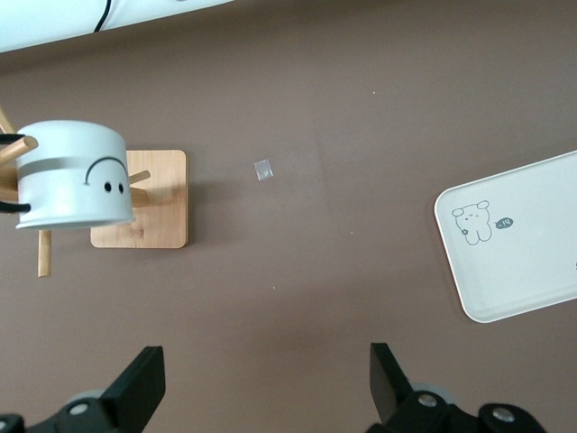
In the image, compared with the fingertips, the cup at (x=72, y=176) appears higher.
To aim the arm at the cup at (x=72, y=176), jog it 17.1 cm left and 8.8 cm up.
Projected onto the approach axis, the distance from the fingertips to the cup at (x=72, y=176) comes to 13.0 cm.
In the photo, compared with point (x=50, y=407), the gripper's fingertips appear higher.
